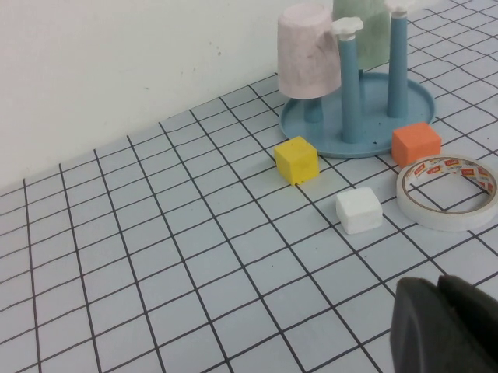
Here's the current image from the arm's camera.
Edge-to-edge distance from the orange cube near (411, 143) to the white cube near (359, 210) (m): 0.064
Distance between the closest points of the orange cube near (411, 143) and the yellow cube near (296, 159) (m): 0.078
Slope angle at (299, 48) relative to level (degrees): 87
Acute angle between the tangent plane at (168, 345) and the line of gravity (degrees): 90
